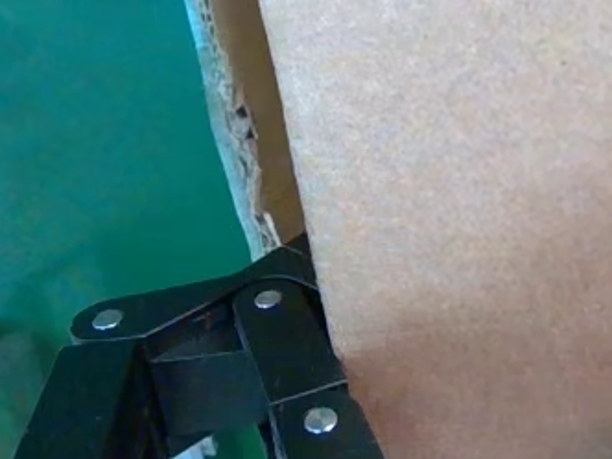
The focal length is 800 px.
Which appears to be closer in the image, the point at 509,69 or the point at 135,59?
the point at 509,69

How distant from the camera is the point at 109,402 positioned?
0.108 metres

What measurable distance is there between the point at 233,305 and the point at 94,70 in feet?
4.496

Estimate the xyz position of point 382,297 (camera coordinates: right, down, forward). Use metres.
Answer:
(0.011, 0.010, 0.115)

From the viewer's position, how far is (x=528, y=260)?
4.21 inches

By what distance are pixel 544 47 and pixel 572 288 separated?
35mm

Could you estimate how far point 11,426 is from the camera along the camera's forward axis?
6.861ft

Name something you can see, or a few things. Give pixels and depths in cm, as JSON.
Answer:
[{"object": "small cardboard box", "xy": [509, 82], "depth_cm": 9.6}]

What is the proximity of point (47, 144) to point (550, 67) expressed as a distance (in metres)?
1.569

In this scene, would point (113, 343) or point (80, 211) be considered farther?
point (80, 211)

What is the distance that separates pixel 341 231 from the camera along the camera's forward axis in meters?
0.112

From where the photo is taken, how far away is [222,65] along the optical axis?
0.732 feet

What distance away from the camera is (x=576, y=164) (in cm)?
9.9

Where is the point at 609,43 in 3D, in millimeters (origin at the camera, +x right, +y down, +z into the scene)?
(36, -22, 90)

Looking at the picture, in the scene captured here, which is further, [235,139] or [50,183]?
[50,183]

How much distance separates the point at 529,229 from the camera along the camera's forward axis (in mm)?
105

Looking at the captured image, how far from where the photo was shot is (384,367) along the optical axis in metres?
0.121

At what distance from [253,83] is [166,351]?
4.63 inches
